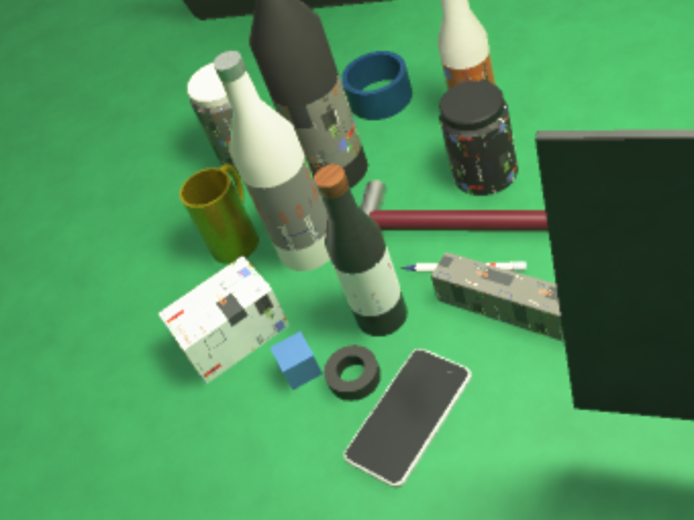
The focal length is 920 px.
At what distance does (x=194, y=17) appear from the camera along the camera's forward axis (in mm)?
1542

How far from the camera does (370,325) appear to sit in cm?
102.4

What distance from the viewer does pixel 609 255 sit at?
64.6 centimetres

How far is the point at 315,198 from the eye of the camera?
1.07 m

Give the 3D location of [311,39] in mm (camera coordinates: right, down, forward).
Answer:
(-41, -249, 1031)

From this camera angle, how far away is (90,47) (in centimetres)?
158.3

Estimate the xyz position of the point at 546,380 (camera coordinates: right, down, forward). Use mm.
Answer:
(203, 122, 953)

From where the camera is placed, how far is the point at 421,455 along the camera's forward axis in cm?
93.0

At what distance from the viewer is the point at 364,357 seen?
1003 millimetres

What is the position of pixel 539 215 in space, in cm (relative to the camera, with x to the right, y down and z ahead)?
(22.0, -5.2, 105.9)

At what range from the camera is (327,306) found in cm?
108.5

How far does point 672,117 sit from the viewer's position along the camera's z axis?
113.8 cm
